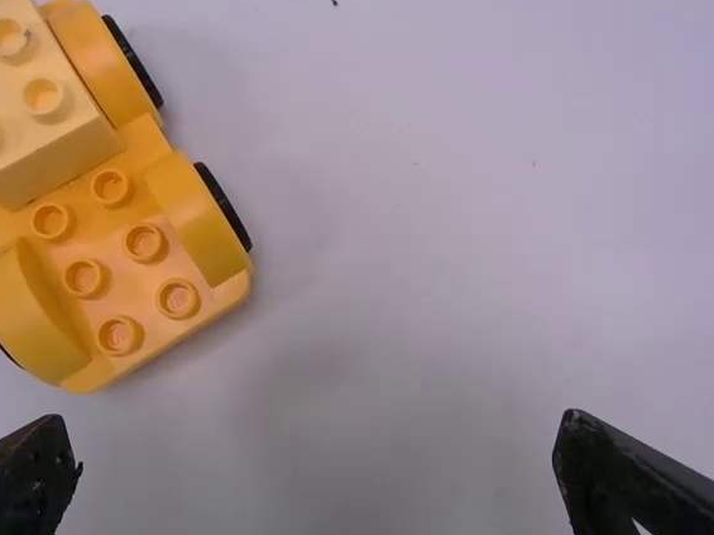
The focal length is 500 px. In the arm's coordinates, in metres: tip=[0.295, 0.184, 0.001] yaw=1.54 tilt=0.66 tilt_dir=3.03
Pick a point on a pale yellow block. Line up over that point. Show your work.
Pale yellow block: at (14, 98)
Where the gripper would land: (306, 419)
Gap right in the picture ~ -0.063 m
Gap up in the picture ~ 0.071 m
Picture right, in the arm's axes = (cos(yaw), sin(yaw)) = (cos(1.54), sin(1.54)) = (0.031, 1.000)
Picture up, in the arm's axes = (-sin(yaw), cos(yaw)) = (-1.000, 0.031)
Move = gap right * picture right + gap up * picture up = -0.063 * (0.031, 1.000) + 0.071 * (-1.000, 0.031) = (-0.073, -0.061) m
New position = tip + move = (0.295, 0.184) + (-0.073, -0.061) = (0.222, 0.123) m
Length of the move = sqrt((-0.073)**2 + (-0.061)**2) = 0.095 m
Already lined up (within 0.02 m)? 0.095 >= 0.02, so no
